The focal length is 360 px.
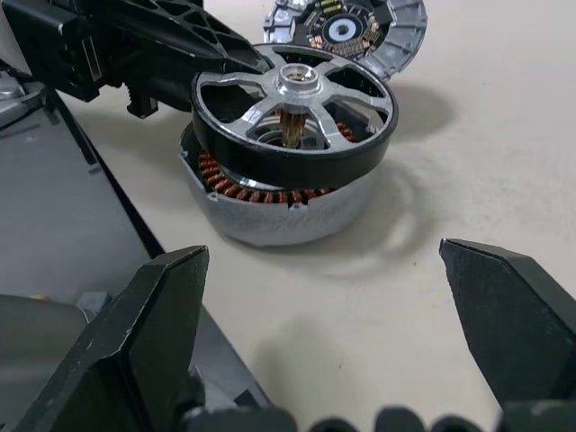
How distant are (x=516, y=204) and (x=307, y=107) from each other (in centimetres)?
10.9

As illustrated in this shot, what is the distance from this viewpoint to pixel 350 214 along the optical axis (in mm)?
151

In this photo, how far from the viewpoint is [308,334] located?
0.13 metres

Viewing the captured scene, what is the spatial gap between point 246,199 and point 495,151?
13.8 centimetres

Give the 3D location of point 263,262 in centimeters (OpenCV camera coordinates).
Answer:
(-0.9, 2.0, 15.1)

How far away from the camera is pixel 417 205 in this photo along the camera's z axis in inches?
6.59

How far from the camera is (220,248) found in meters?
0.16

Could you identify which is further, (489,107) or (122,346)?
(489,107)

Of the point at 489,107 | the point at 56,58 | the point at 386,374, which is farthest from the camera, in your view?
the point at 489,107

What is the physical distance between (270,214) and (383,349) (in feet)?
0.21

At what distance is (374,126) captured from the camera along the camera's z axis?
13.8 cm

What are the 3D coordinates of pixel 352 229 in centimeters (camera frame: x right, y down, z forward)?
(3.1, 0.6, 16.1)

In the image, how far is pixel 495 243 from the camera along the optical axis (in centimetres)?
14.9

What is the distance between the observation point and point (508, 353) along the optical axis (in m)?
0.07

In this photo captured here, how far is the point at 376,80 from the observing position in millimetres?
149

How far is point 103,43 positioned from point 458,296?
16.4 cm

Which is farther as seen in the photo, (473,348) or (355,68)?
(355,68)

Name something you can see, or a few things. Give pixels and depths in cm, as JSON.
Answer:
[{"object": "spoked rotor", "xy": [292, 112], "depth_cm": 13.3}, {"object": "motor housing", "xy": [270, 202], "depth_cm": 14.1}]
